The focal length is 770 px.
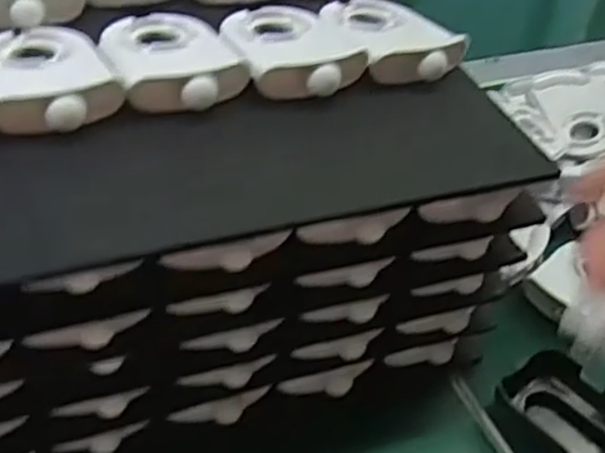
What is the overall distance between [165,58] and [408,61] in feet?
0.392

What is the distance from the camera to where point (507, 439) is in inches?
15.83

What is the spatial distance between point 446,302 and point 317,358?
0.257 feet

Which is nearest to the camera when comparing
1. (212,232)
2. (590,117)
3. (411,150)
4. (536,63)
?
(212,232)

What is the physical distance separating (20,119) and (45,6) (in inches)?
3.75

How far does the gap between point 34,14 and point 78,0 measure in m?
0.026

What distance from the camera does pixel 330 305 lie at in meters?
0.379

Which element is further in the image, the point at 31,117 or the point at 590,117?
the point at 590,117

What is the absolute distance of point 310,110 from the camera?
0.373 m

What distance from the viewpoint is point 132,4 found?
16.57 inches

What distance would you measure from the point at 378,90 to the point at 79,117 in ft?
0.485

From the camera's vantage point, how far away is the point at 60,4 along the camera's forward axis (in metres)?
0.402

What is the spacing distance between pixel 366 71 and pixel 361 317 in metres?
0.122

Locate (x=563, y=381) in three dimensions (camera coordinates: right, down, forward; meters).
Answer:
(0.143, 0.085, 0.421)

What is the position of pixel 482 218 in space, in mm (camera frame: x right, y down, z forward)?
(83, -4, 353)

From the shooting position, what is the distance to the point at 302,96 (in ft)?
1.210

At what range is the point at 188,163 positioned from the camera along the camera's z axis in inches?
13.42

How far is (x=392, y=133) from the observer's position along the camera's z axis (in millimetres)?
374

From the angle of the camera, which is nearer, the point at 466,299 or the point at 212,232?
the point at 212,232

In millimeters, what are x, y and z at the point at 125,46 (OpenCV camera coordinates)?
(-87, -88, 384)

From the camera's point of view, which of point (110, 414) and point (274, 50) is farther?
point (274, 50)

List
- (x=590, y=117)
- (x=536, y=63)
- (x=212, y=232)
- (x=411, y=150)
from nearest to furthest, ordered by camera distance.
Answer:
(x=212, y=232) → (x=411, y=150) → (x=590, y=117) → (x=536, y=63)

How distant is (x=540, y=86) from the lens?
637 mm
